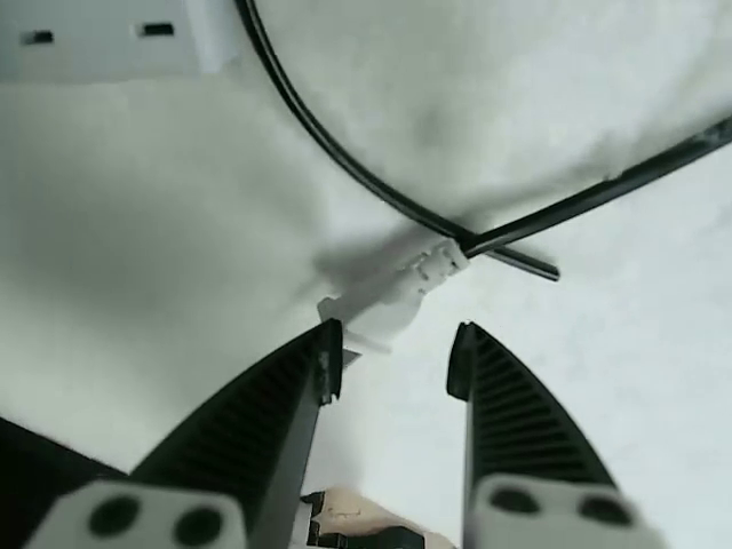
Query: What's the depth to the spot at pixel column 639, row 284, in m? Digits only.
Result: 0.138
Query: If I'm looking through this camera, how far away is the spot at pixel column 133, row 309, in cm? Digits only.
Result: 15.1
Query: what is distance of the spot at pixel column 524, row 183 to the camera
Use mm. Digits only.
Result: 123
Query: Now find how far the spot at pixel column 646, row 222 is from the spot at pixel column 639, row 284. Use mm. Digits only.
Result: 19
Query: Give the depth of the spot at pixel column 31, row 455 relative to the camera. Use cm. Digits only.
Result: 18.3
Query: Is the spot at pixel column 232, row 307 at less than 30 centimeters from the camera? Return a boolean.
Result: true
